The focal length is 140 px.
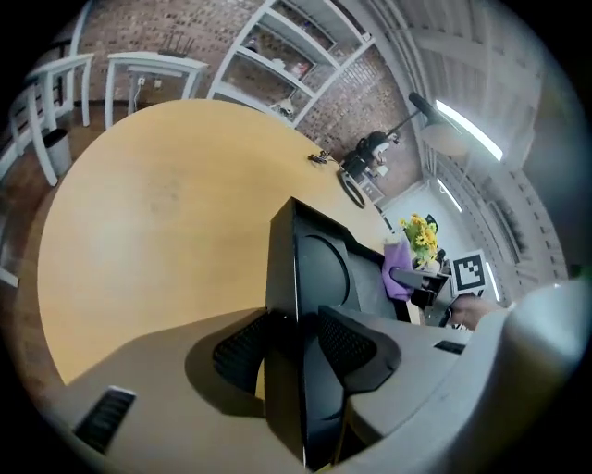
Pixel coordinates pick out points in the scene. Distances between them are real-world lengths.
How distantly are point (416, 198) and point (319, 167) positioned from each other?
525.2cm

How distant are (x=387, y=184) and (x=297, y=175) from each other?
14.171 ft

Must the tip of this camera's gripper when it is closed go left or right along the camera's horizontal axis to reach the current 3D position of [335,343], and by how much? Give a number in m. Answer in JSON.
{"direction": "right", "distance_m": 0.021}

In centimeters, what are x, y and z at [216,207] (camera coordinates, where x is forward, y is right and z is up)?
(14.2, -8.7, 3.0)

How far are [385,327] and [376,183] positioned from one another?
369.8 cm

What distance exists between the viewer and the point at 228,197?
0.158 meters

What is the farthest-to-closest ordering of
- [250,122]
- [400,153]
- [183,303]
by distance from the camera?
[400,153]
[250,122]
[183,303]

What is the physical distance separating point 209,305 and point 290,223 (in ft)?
0.342

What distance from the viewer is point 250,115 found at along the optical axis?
36.4 cm

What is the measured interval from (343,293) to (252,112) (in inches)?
23.59

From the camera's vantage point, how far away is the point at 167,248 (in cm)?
9.3

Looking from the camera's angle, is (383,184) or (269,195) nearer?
(269,195)

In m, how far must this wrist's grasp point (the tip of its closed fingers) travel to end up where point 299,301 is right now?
0.005

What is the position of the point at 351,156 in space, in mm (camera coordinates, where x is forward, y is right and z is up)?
(2199, 980, 1381)

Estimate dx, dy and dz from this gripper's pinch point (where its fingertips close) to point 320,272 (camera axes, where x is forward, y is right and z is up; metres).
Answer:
(0.039, 0.019, 0.012)

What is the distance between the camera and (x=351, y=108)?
173.4cm

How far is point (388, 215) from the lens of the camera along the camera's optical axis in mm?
4339

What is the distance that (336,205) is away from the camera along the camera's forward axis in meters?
0.356

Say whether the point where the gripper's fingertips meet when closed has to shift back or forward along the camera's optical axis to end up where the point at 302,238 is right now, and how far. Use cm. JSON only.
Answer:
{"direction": "forward", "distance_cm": 4.5}

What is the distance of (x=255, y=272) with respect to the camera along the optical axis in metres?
0.133

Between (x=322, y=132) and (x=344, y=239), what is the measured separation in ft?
8.430

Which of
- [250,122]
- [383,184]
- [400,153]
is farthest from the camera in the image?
[383,184]

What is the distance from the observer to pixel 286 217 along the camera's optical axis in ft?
0.491

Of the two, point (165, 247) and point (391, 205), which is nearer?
point (165, 247)

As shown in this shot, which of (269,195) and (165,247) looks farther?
(269,195)

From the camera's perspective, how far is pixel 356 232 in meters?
0.354

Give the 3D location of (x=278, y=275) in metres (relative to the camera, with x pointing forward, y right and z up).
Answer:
(0.129, -0.016, -0.038)
